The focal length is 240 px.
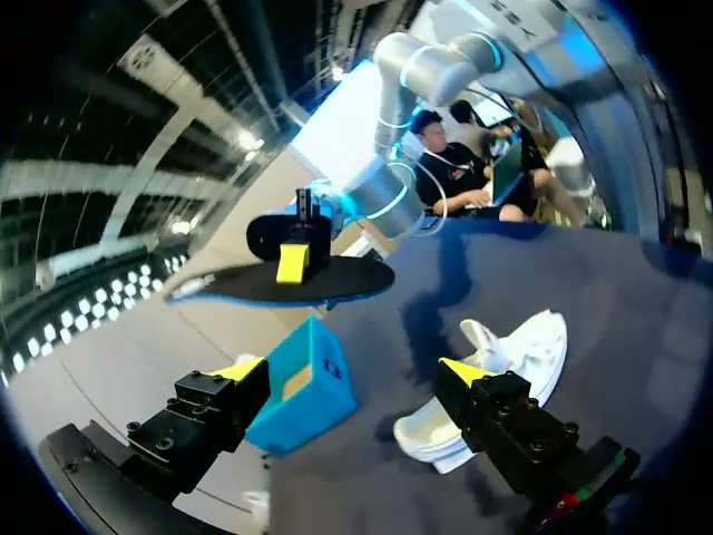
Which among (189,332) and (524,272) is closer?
(524,272)

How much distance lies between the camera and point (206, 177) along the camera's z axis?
4954 millimetres

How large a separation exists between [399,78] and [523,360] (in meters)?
0.530

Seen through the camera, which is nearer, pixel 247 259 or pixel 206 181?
pixel 247 259

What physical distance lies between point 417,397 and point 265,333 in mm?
2529

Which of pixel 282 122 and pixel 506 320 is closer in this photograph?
pixel 506 320

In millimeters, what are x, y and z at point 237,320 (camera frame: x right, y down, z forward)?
(-1319, 537, 2415)

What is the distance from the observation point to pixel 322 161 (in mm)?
1967

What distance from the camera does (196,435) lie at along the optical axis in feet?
0.141

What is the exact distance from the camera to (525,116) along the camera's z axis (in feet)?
5.230

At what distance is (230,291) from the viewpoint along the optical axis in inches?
7.16

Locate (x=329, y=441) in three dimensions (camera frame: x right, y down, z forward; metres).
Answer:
(-0.057, 0.391, 0.443)

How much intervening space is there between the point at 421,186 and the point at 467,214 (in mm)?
382

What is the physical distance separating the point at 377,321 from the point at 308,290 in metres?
0.587

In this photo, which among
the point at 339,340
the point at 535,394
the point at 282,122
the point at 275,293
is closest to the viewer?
the point at 275,293

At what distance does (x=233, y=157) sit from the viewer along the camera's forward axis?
4926 millimetres

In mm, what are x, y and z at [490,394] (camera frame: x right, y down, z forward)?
(47, 41, 63)

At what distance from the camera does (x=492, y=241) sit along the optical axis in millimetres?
574

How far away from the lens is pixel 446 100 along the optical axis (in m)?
0.346

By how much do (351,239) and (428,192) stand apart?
3.703 ft

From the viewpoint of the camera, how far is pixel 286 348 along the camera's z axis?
799 mm

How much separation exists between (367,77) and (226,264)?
2.438 m

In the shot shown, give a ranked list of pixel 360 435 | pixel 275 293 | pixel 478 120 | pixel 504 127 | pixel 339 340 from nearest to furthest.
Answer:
pixel 275 293
pixel 360 435
pixel 339 340
pixel 504 127
pixel 478 120
